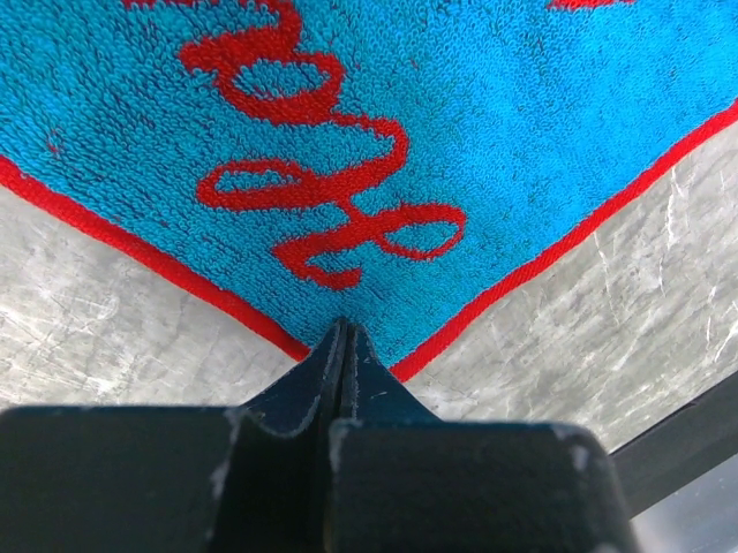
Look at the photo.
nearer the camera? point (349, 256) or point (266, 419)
point (266, 419)
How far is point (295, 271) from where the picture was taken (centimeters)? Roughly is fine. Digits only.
13
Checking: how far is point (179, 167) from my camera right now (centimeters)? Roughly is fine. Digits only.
11
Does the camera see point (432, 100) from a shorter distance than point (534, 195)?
Yes
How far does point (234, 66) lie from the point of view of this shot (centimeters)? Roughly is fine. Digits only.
10
